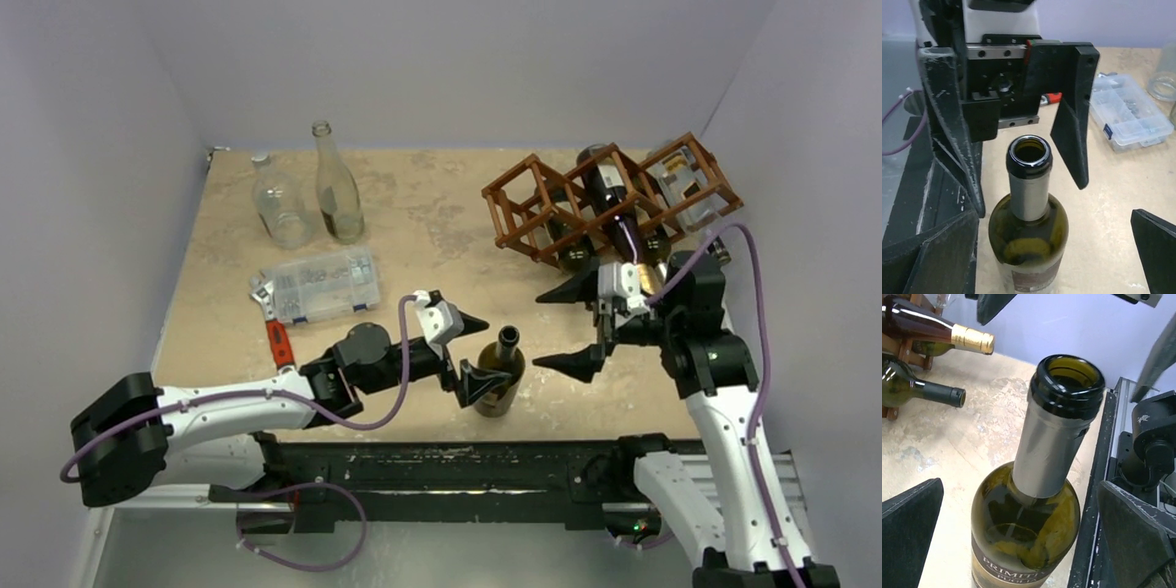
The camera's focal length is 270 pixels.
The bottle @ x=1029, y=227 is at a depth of 8.4 in.
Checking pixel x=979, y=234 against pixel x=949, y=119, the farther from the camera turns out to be pixel x=979, y=234.
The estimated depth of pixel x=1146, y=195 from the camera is 18.5 in.
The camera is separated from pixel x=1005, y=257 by 8.9 in.
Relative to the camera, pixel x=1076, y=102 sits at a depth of 9.1 in.
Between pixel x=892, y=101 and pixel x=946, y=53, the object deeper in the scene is pixel x=892, y=101.
